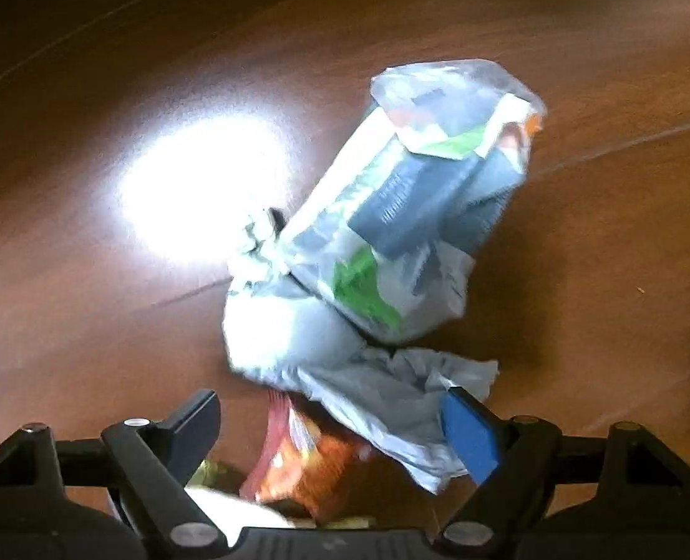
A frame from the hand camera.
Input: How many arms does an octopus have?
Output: Eight arms
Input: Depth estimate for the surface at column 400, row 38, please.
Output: Looks like 0.176 m.
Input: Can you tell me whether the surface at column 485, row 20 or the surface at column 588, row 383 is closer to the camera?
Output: The surface at column 485, row 20 is closer.
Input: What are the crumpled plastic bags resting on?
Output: They are resting on a brown wooden surface.
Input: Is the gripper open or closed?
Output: The gripper is open.
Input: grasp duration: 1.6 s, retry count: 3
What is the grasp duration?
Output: 1.6 s
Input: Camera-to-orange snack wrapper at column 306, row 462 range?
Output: Maybe 0.183 m.
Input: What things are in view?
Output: Crumpled plastic packaging, an orange-red wrapper, a wooden surface, black gripper jaws
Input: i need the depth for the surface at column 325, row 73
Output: Estimated at 0.176 m.
